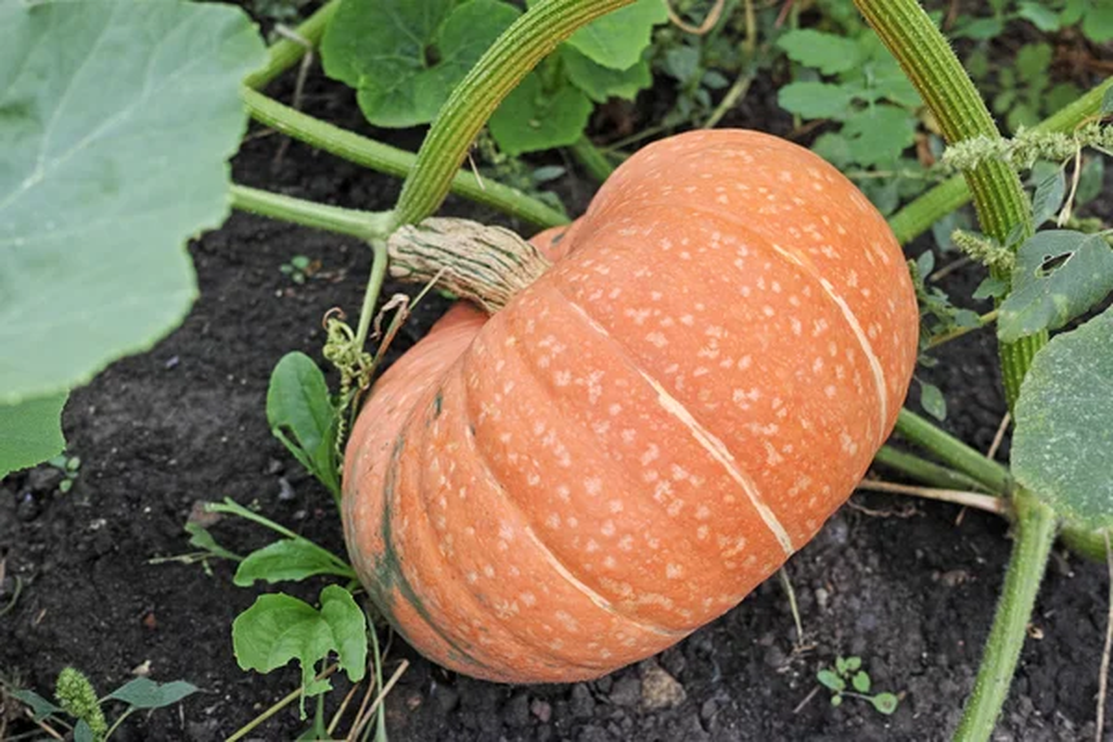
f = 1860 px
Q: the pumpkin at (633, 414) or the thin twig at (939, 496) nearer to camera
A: The pumpkin is closer to the camera.
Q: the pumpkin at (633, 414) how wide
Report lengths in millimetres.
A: roughly 240 mm
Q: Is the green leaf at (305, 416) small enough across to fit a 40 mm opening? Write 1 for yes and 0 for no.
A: 1
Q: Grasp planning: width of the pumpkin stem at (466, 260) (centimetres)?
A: It measures about 3.2 cm.
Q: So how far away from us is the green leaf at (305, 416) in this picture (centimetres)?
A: 82.1 cm from the camera.
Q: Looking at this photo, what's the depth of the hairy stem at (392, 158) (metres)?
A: Depth: 0.871 m.
